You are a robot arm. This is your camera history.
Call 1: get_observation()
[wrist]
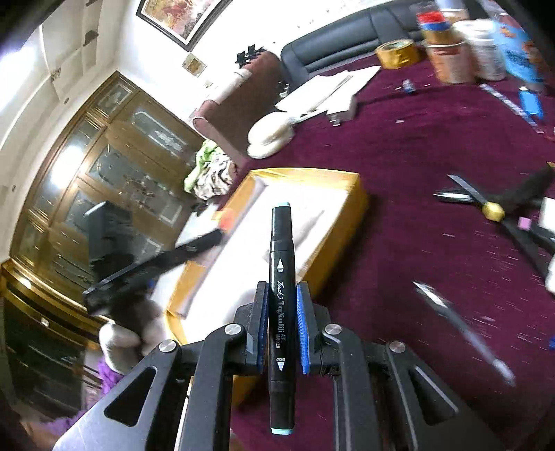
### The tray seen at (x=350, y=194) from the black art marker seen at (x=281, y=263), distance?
About 4.9 inches.

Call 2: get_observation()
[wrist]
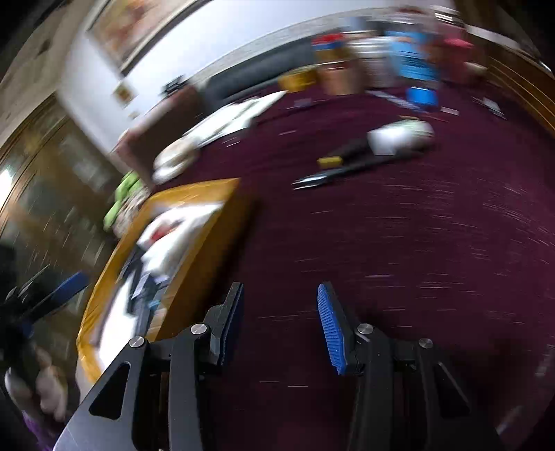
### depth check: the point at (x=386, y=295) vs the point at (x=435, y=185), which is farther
The point at (x=435, y=185).

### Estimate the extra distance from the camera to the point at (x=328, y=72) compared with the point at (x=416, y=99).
About 3.1 inches.

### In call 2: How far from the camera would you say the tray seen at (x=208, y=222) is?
About 8.3 inches.

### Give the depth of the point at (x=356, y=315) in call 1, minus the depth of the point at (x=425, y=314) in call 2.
2.7 inches.

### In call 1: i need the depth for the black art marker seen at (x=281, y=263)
About 4.6 inches.

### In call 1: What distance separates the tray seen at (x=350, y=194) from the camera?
About 8.1 inches.

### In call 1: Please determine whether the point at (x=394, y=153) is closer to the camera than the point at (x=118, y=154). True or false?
True.

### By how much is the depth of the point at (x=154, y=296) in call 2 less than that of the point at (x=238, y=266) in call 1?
3.9 inches.

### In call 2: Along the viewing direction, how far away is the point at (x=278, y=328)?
About 6.1 inches.

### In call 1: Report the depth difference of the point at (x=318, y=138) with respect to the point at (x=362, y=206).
About 5.8 inches.

